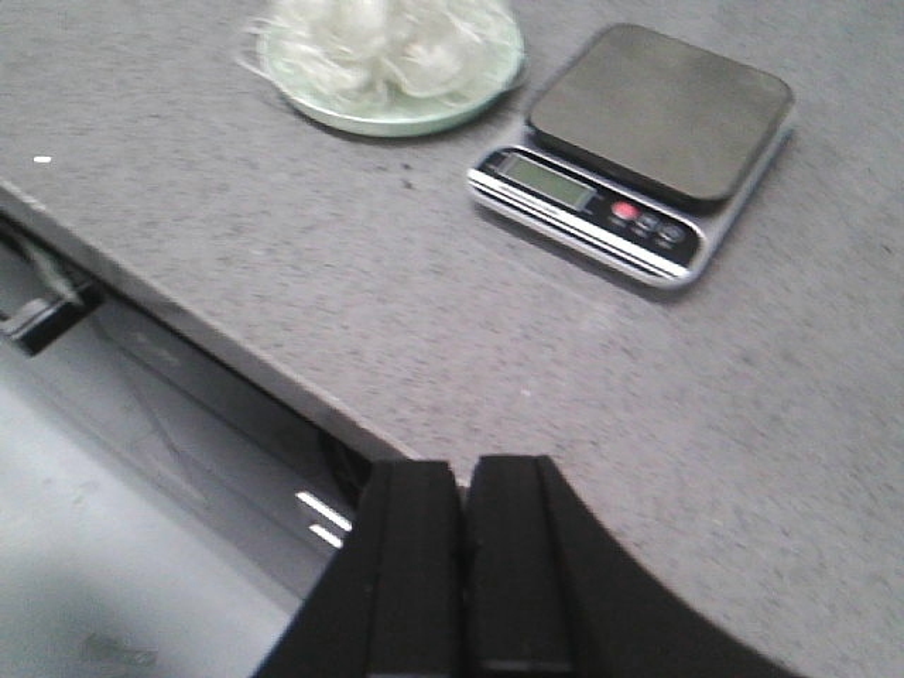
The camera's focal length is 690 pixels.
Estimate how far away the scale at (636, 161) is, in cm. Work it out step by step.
Actual span ≈ 14.1 cm
Edges: (539, 96), (747, 199)
Span in the image = √((747 - 539)² + (199 - 96)²) = 232 px
Depth = focal length × actual span / span in the image = 690 × 14.1 / 232 = 41.9 cm
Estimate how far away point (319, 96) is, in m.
0.46
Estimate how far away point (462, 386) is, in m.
0.35
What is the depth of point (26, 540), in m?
1.14
